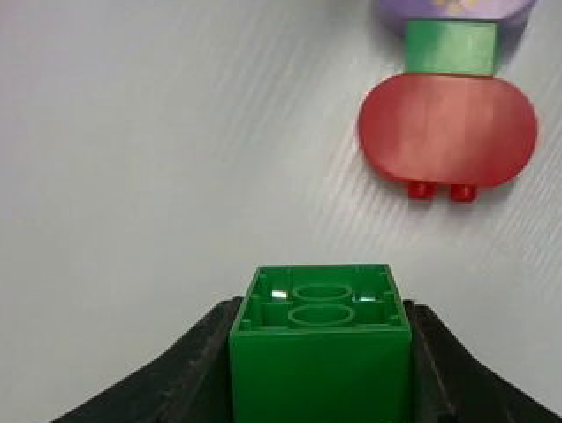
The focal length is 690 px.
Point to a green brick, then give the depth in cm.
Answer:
[320, 372], 12.0 cm

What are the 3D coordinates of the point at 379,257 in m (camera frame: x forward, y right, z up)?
(0.269, 0.039, -0.018)

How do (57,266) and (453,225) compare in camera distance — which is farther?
(57,266)

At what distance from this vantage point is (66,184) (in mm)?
293

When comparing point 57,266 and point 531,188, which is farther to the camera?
point 57,266

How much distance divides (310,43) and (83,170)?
10.5 centimetres

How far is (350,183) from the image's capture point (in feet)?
0.895

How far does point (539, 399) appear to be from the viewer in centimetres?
25.4

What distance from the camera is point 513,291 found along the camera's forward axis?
259 mm

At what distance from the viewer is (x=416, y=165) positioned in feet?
0.791

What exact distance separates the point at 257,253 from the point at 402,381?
0.529 ft

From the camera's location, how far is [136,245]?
0.939 feet

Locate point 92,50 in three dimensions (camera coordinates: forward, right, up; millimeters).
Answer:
(295, -76, 66)

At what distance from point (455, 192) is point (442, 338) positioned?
141mm

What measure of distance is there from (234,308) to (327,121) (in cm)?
14.5

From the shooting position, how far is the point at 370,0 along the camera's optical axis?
0.907 ft

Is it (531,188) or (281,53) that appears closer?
(531,188)

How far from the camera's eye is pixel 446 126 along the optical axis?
0.238m
